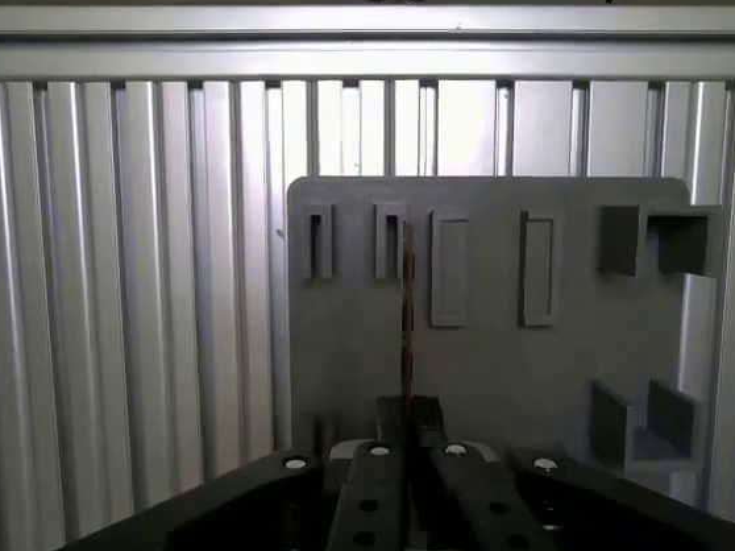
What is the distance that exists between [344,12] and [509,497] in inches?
9.52

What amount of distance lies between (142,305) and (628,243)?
0.804 ft

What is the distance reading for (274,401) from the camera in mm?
283

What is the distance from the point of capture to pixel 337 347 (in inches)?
10.72

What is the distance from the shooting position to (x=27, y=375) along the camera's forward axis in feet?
0.920

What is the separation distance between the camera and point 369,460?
11.4 cm

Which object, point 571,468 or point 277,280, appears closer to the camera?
point 571,468

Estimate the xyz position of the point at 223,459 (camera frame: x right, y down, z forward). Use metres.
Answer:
(-0.080, 0.102, 0.287)

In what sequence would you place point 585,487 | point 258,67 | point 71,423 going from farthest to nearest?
point 71,423, point 258,67, point 585,487

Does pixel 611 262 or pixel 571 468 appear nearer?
pixel 571 468

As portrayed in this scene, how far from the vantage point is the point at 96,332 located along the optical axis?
27.8 cm

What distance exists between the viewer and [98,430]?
284 millimetres

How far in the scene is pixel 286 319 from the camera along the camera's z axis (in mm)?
278

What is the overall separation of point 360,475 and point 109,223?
223mm

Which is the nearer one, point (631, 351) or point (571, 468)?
point (571, 468)

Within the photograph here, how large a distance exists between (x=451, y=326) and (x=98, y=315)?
18.8 centimetres

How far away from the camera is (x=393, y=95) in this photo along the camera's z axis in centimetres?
26.6

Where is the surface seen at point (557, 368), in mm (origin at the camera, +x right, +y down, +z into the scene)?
(101, 49, 275)

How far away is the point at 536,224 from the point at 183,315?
0.620 ft

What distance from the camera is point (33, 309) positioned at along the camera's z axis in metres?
0.275

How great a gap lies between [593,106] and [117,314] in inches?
10.73

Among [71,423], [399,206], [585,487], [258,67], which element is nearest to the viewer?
[585,487]

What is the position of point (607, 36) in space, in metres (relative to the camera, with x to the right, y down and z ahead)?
(0.123, -0.122, 0.264)
